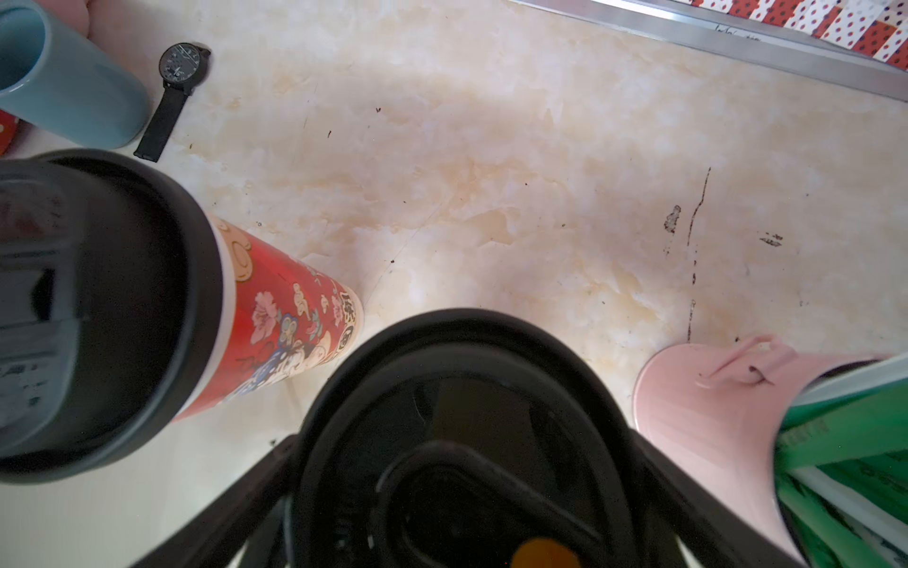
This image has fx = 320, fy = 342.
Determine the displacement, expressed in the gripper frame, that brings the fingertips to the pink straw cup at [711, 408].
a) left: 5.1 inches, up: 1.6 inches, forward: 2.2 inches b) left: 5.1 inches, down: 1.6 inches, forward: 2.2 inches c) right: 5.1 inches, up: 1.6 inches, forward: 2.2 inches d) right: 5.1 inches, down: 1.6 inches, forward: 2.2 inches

d

